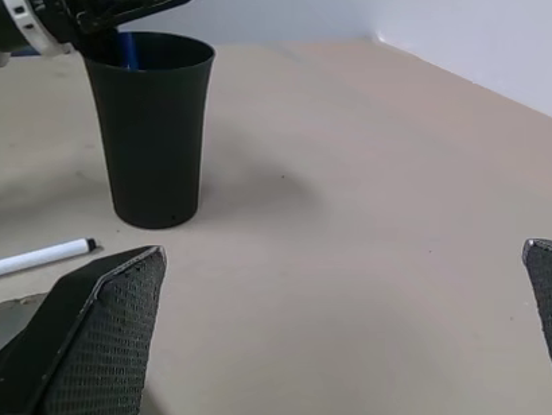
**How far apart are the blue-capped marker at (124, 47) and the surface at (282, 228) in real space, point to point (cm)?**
15.5 cm

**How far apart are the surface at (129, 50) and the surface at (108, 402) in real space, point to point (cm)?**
31.1 cm

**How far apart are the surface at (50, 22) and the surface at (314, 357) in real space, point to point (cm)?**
22.2 cm

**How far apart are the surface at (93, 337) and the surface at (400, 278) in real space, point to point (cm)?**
28.3 cm

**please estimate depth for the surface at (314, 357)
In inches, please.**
10.7 in

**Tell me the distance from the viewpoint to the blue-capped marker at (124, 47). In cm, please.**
34.4 cm

